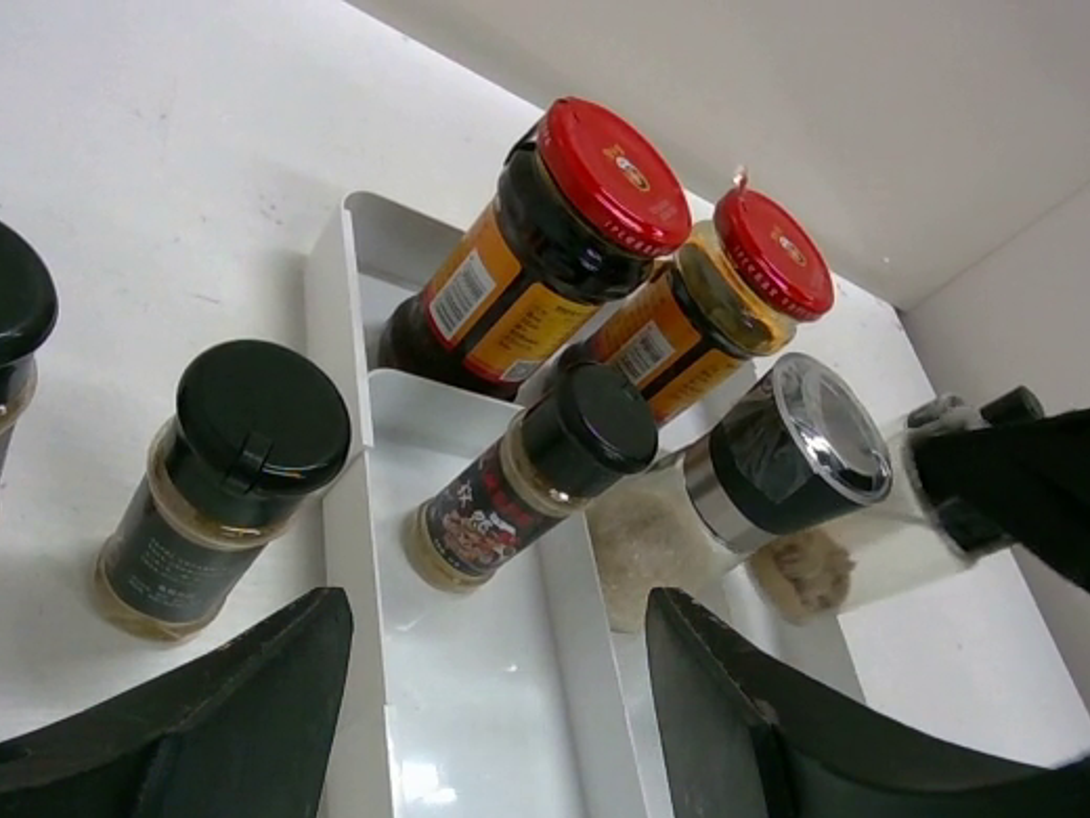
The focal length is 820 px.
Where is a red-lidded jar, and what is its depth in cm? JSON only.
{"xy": [581, 219], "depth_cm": 27.2}
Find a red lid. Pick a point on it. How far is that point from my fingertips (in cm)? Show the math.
Where the fingertips would meet: pixel (495, 606), depth ≈ 14.9 cm
Red lid: pixel (604, 166), depth ≈ 27.4 cm
Forward = object depth − fingertip depth = 27.4 − 14.9 = 12.5 cm
Right of the fingertips ≈ 3.3 cm
Down from the fingertips ≈ -13.4 cm
Straight-line distance = √(forward² + right² + down²) = √(12.5² + 3.3² + (-13.4)²) = 18.6 cm
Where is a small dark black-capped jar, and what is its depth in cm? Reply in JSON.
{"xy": [590, 435], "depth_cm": 24.8}
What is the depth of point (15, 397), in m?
0.179
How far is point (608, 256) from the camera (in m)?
0.280
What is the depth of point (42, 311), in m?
0.167
